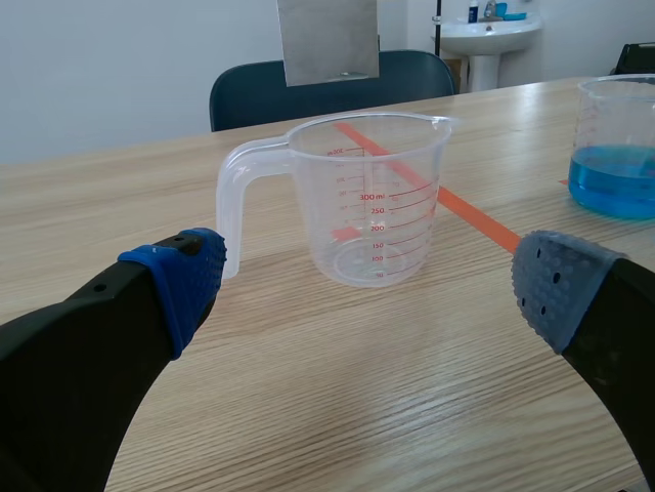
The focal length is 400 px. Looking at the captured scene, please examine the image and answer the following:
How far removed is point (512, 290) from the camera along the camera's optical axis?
0.759ft

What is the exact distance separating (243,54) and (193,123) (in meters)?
0.248

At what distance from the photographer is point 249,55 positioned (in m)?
1.172

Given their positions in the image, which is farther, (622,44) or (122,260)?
(622,44)

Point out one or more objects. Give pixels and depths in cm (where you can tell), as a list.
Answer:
- blue chair (246, 92): 68.5 cm
- plate (328, 38)

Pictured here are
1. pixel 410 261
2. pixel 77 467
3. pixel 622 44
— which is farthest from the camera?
pixel 622 44

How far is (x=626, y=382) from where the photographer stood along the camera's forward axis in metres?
0.079

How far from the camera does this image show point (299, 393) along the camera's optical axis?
0.181 meters

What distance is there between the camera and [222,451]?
0.159 m

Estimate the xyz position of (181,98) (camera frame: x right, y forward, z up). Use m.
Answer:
(-0.406, 1.088, 0.420)

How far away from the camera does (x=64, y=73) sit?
0.892m

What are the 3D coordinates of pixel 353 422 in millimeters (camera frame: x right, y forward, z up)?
(9, 166, -70)

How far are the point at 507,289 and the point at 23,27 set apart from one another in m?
1.050

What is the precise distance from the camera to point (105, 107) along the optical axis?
3.195 ft

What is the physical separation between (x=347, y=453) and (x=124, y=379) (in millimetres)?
102

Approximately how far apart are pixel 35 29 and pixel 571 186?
40.91 inches

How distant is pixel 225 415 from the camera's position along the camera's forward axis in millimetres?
174

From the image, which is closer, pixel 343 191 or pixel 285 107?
pixel 343 191
